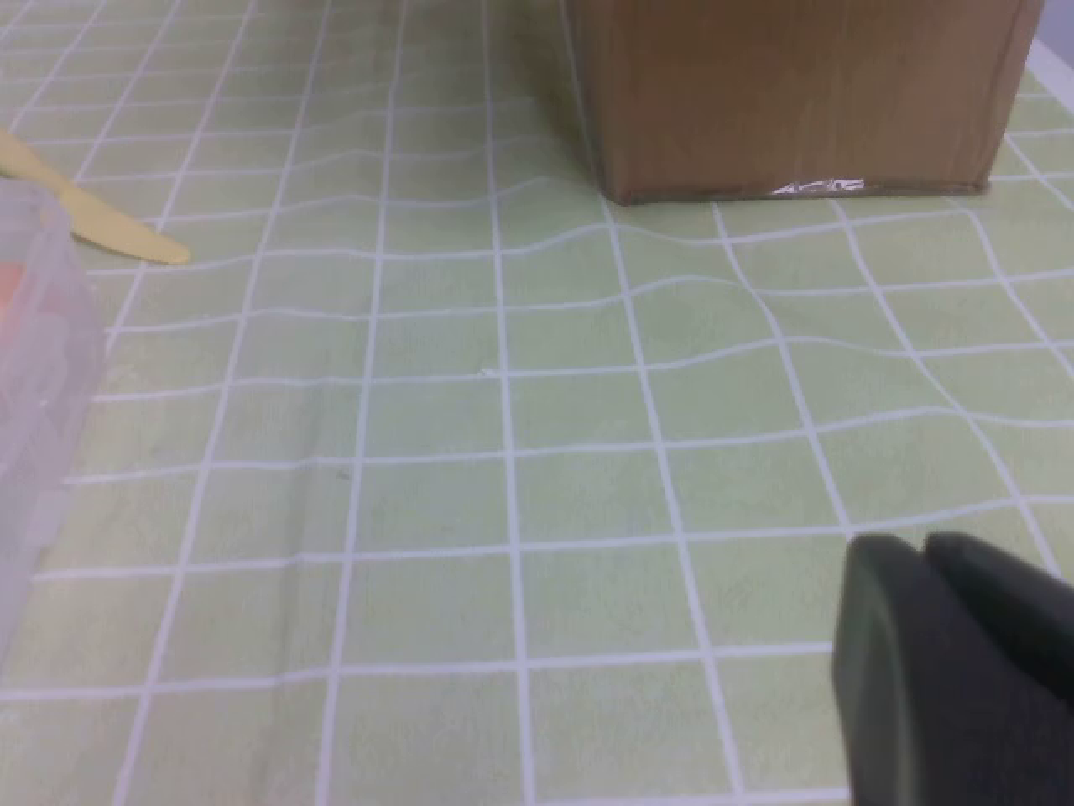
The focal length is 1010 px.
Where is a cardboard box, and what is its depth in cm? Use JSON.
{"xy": [797, 84], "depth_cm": 39.7}
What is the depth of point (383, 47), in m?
0.574
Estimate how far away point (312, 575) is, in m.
0.291
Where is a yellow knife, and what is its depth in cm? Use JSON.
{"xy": [86, 219], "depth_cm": 44.0}
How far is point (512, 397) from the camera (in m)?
0.345
